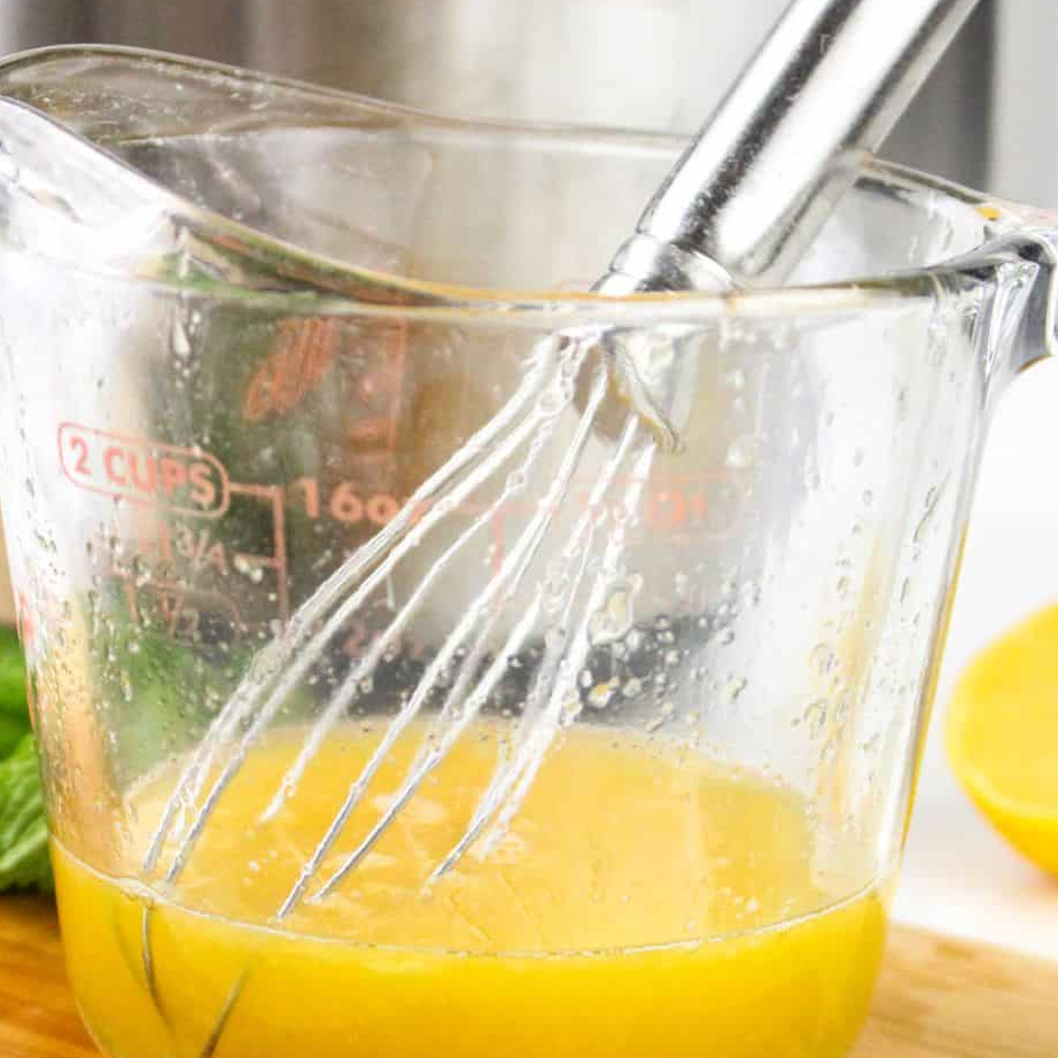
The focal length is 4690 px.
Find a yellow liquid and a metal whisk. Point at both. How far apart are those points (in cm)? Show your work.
Yellow liquid: at (482, 959), depth ≈ 53.4 cm
Metal whisk: at (671, 247), depth ≈ 55.9 cm
Difference across the image ≈ 8.6 cm
Depth difference = 55.9 - 53.4 = 2.5 cm
Total distance = sqrt(difference across the image^2 + depth difference^2) = sqrt(8.6^2 + 2.5^2) = 9.0 cm
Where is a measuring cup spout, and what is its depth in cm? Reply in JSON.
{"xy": [38, 177], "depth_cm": 53.2}
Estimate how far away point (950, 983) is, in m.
0.634
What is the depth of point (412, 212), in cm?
61.4
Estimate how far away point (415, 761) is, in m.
0.551
